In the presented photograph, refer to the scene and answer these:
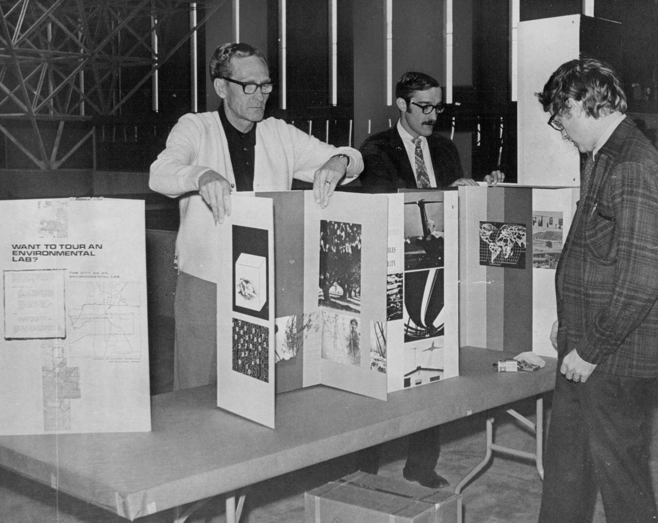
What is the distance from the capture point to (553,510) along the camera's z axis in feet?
5.66

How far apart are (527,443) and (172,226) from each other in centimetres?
324

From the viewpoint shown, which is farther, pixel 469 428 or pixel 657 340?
pixel 469 428

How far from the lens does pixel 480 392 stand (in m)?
1.69

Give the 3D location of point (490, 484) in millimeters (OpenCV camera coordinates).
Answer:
(577, 798, 2652)

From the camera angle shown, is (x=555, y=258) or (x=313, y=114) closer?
(x=555, y=258)

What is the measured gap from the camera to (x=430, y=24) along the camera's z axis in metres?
6.84

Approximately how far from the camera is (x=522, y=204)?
2.10 m

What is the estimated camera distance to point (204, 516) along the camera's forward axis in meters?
2.10

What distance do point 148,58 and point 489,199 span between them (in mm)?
7667

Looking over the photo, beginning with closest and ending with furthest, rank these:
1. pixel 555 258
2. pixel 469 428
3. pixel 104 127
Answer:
pixel 555 258, pixel 469 428, pixel 104 127

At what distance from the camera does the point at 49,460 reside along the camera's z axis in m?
1.26

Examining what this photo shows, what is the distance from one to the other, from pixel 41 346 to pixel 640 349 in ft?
3.95

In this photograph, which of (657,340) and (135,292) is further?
(657,340)

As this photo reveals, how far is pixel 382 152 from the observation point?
9.01ft

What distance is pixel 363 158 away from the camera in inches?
104

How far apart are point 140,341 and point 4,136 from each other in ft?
24.1

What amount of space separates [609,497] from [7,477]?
2.17 meters

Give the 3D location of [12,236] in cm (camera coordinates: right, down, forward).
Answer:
(-56, -4, 131)

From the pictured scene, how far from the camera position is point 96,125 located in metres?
10.1

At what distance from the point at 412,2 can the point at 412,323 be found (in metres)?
6.05

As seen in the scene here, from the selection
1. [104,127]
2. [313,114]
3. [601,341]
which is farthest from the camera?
[104,127]

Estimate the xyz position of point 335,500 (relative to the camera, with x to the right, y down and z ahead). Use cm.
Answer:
(1, 48, 150)
